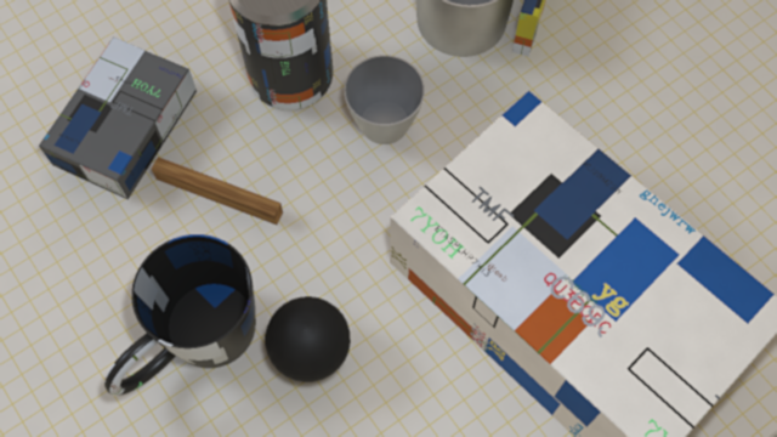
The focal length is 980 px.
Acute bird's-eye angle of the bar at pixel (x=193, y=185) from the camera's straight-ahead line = 68°
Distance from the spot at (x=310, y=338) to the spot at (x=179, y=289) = 11 cm
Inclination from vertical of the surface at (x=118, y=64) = 90°
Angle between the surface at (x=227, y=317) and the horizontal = 0°
